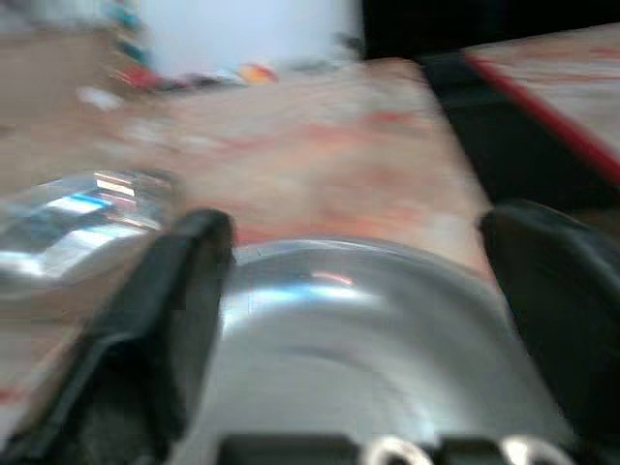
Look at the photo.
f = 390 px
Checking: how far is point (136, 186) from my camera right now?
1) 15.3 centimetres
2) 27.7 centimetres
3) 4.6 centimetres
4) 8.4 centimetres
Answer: 2)
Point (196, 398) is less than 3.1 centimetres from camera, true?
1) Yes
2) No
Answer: 2)
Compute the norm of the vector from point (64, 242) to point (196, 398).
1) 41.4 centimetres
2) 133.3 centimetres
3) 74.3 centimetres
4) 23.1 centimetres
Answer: 4)
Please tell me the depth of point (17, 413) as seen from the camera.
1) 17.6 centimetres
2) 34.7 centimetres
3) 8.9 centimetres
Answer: 1)
